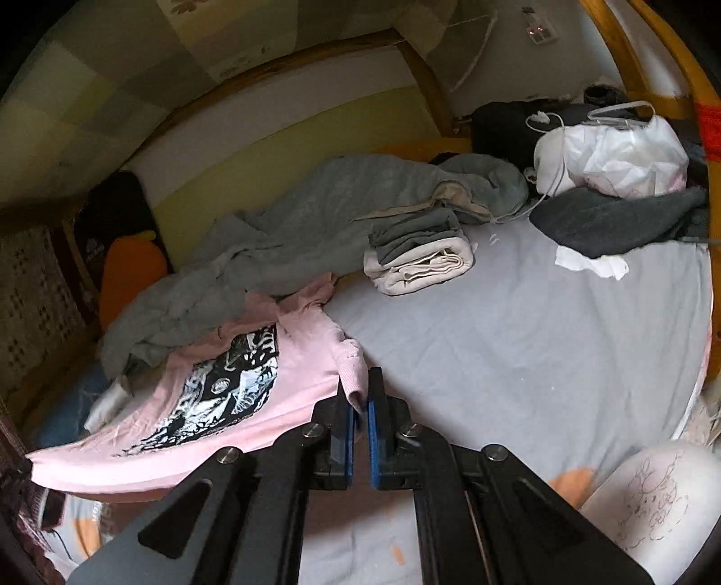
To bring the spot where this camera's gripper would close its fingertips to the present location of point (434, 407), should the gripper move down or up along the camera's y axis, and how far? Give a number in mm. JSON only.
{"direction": "down", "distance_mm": 53}

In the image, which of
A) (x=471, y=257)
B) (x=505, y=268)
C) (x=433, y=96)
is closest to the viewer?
(x=505, y=268)

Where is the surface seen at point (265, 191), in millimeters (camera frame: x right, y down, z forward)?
(-410, -488, 1079)

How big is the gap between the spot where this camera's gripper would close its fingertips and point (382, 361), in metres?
0.179

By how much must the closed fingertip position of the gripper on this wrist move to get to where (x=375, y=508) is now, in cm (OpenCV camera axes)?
(1.0, 11.1, 3.0)

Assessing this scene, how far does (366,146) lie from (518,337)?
45.33 inches

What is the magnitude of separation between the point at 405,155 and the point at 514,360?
102.9cm

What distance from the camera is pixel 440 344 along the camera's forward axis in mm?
288

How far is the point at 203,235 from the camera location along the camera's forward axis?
107.6cm

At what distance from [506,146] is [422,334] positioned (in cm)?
61.1

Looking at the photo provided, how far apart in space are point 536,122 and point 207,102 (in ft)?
4.114

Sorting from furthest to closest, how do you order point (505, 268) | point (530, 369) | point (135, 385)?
point (135, 385) → point (505, 268) → point (530, 369)

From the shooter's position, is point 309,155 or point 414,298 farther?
point 309,155

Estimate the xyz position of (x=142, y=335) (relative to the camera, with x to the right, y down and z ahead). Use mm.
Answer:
(-697, 103, 681)

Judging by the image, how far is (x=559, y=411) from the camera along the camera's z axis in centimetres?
15.7

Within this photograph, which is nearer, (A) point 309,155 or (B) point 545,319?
(B) point 545,319

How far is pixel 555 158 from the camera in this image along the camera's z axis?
1.198 feet

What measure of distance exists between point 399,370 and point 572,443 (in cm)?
18.5

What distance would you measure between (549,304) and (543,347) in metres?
0.061

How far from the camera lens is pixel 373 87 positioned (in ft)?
3.331

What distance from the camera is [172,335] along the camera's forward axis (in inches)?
27.93

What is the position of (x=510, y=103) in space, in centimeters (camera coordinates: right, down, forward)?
(44.1, -59.0, 56.5)

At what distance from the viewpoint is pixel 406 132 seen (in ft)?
3.684

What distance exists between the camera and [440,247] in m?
0.404

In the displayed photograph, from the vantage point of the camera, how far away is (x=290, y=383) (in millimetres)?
324

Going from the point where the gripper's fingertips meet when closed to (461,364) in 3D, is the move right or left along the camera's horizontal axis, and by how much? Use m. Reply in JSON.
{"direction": "right", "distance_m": 0.096}

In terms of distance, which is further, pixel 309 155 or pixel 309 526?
pixel 309 155
